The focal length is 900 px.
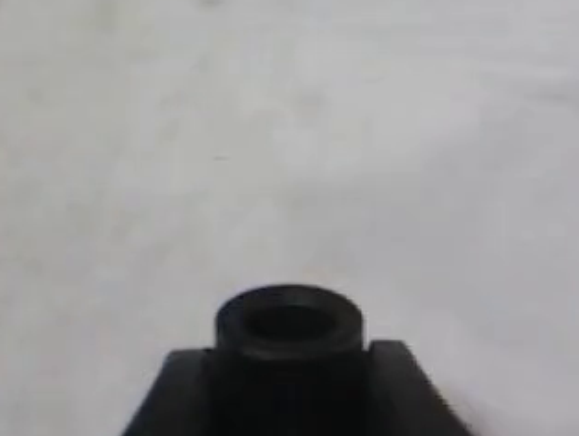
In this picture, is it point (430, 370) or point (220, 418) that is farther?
point (430, 370)

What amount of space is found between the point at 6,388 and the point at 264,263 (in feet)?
0.245

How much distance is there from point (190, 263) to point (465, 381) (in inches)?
2.99

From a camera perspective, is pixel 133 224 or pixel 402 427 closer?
pixel 402 427

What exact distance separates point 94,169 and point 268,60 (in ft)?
0.178

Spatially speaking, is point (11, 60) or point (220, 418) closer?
point (220, 418)

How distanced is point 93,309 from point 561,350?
0.120m

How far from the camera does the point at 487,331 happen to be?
0.763 ft

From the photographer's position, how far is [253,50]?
0.235 metres

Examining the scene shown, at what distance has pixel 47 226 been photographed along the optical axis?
0.784ft

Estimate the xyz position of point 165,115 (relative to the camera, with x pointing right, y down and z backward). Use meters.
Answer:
(-0.033, -0.027, -0.237)

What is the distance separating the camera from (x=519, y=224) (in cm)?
23.2

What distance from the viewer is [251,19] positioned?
9.27 inches

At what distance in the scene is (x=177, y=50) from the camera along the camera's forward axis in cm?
23.7

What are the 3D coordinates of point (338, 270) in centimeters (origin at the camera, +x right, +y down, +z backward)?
(1.3, 1.3, -23.5)

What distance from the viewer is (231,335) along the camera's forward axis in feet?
0.343

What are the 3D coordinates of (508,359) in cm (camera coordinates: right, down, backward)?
(5.5, 3.5, -23.2)

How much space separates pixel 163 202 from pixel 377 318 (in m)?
0.063

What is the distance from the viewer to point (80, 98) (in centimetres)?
23.8

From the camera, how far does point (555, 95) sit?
0.758ft

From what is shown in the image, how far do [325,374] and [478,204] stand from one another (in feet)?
0.462
